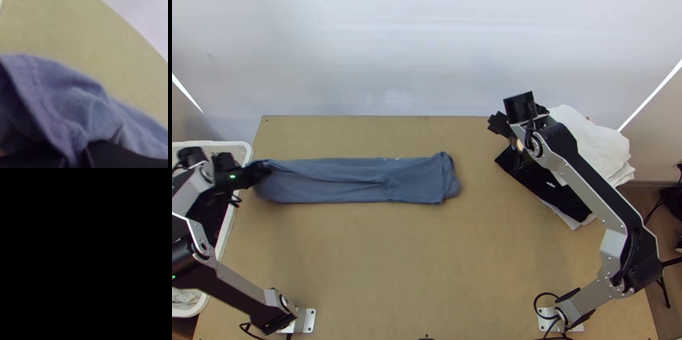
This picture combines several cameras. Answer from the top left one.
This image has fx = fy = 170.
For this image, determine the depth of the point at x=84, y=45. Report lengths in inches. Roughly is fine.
~9 in
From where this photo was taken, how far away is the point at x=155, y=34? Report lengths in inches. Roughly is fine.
~18 in
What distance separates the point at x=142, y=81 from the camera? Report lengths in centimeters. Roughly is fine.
~29 cm
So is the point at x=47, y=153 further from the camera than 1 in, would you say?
yes
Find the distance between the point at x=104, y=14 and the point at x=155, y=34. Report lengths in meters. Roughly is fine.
~0.27 m
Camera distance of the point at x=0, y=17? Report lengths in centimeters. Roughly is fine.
~16 cm
